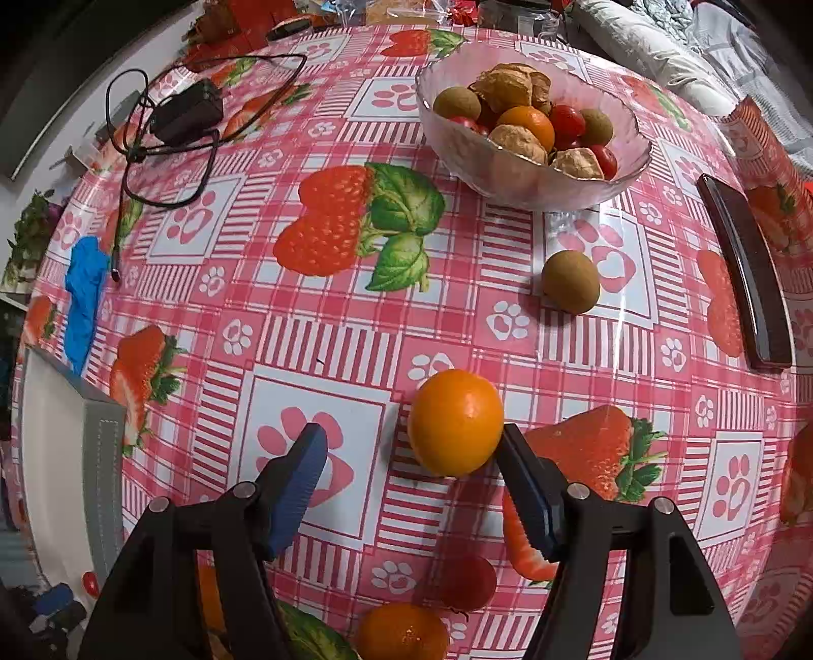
- How far does the camera sit from the brown round fruit at (570, 282) in millimetres? Roughly is fine.
- 126 mm
- From where this photo was taken, how far away is the red tomato in millimetres? Roughly is fine.
- 113 mm
- Could you tell me whether the orange fruit at (454, 420) would fit into a gap 20 mm wide?
- Nope
- How far is the orange fruit at (454, 420) to the red tomato at (468, 585) in millimetres? Roughly is fine.
- 88 mm
